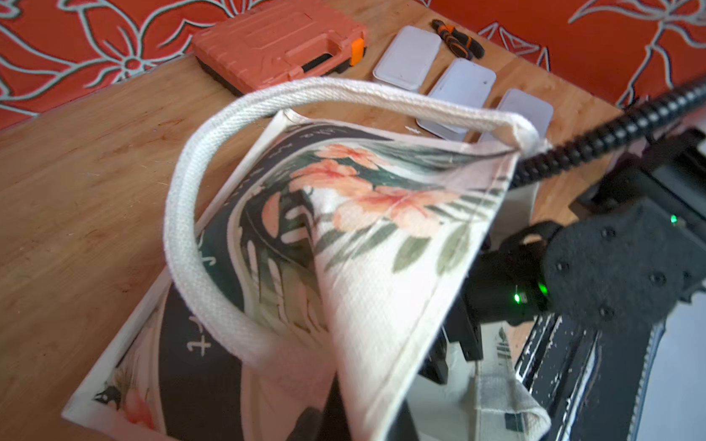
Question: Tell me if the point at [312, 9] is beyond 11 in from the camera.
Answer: Yep.

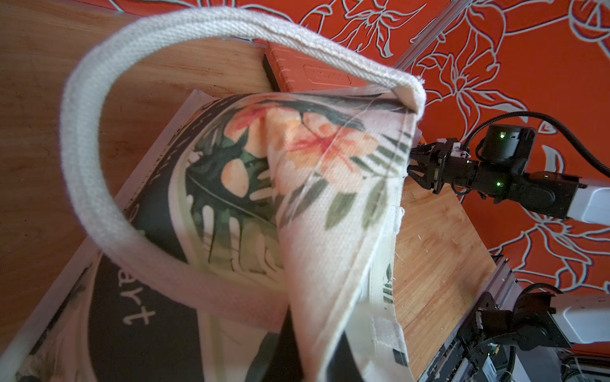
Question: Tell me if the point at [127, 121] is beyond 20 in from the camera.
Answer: Nope.

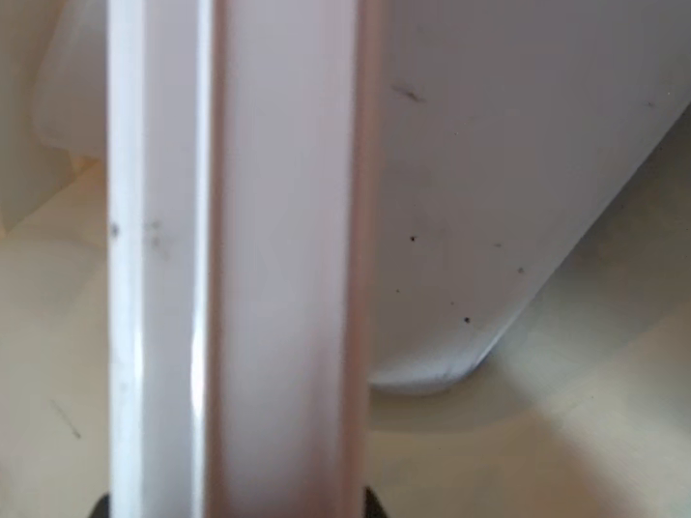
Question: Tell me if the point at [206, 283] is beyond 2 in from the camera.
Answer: Yep.

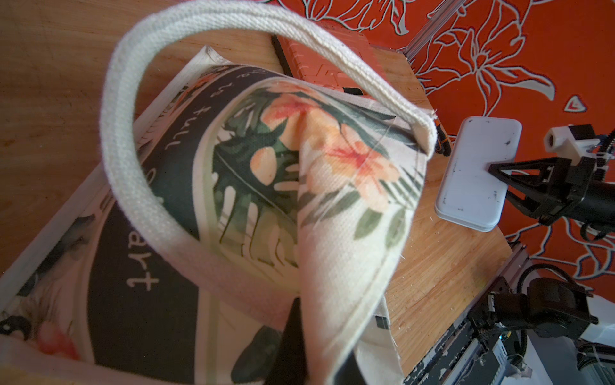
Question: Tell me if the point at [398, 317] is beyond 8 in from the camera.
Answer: Yep.

